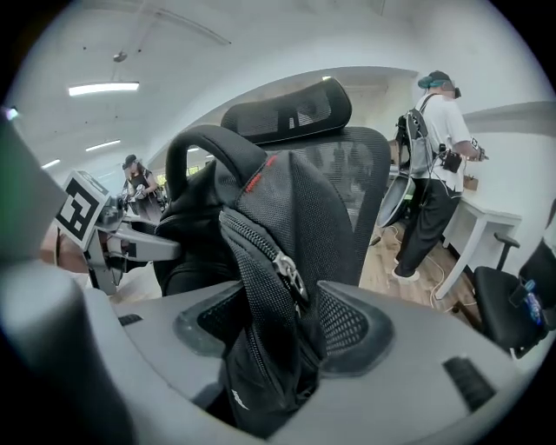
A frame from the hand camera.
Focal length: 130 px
I want to know how far the point at column 248, row 129 is from the camera. Report lengths in cm. Answer: about 33.7 cm
Measure the point at column 287, row 107 to the point at column 264, row 105, straight line. Report lengths in cm. Answer: about 7.7 cm
How far off is the point at column 264, row 105 from whoever took this picture, in cm? Answer: about 31.7 cm
I'm trying to figure out how much farther back the point at column 173, row 134 is than the point at column 371, row 268. Any idea, in cm? Answer: about 145.6 cm
Depth check: is the point at column 359, row 130 in front of the point at column 254, row 102 from the camera's point of view? Answer: yes
depth from camera for the point at column 287, row 107
Report lengths in cm. Answer: about 29.4 cm
